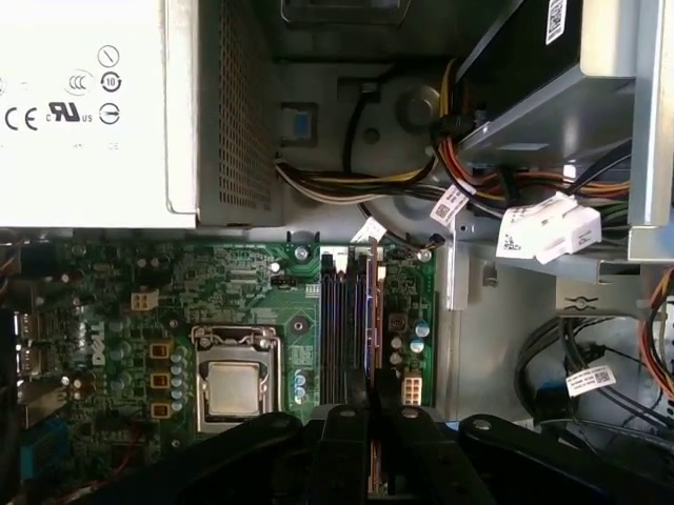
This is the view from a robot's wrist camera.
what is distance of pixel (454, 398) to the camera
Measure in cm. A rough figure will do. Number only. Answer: 27
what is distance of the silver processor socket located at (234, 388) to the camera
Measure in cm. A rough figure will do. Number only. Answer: 25
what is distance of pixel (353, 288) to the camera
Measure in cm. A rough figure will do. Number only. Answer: 24
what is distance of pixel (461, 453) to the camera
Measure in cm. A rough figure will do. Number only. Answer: 9
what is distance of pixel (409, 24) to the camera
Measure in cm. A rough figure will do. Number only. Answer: 20
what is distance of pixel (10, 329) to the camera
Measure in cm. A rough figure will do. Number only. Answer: 20
